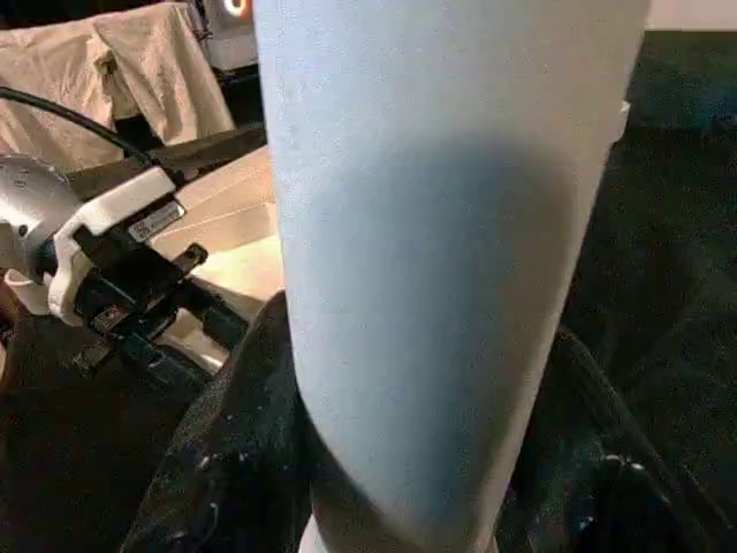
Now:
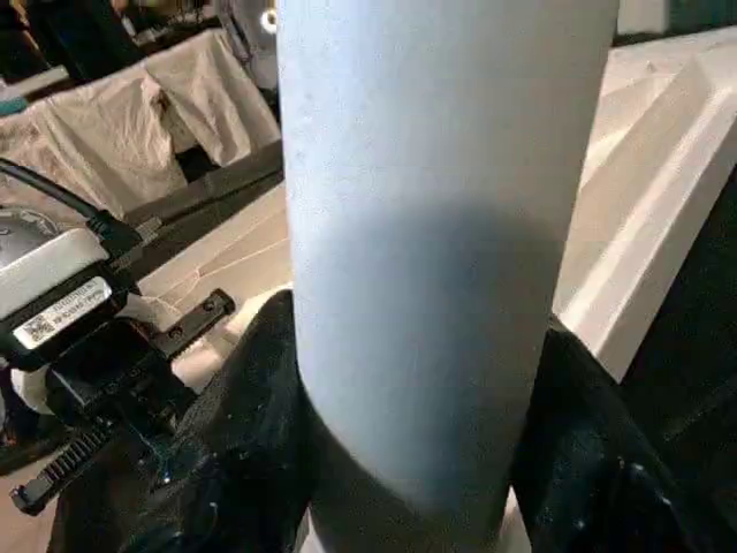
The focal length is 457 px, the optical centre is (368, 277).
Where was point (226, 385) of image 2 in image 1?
on the gripper
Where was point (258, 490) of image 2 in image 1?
on the gripper
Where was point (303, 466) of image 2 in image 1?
on the gripper
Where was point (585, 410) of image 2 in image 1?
on the gripper
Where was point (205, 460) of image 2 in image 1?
on the gripper
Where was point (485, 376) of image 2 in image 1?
on the gripper
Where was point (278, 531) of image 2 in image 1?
on the gripper
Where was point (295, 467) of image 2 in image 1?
on the gripper
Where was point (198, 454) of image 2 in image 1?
on the gripper
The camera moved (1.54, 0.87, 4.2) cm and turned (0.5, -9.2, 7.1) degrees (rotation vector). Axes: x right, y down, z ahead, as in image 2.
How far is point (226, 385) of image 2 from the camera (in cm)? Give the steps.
Same point in image 1: it moves with the camera, so can't triangulate
Estimated depth ≈ 7.1 cm
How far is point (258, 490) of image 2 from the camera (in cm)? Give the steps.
Same point in image 1: it moves with the camera, so can't triangulate
Estimated depth ≈ 6.3 cm
